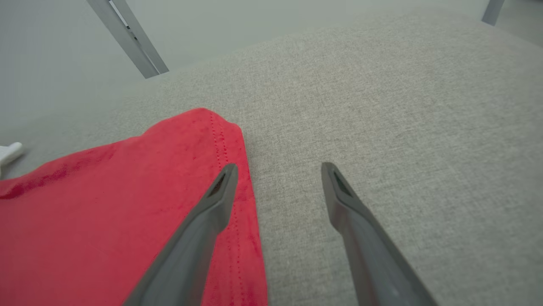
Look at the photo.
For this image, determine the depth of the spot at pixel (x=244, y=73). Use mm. Approximately 228 millimetres
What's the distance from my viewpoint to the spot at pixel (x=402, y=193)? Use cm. Approximately 11.0 centimetres
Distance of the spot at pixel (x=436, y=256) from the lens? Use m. Approximately 0.091 metres
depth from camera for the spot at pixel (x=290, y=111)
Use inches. Approximately 6.7 inches
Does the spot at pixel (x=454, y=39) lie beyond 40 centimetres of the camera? No
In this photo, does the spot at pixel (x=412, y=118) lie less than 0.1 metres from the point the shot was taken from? No
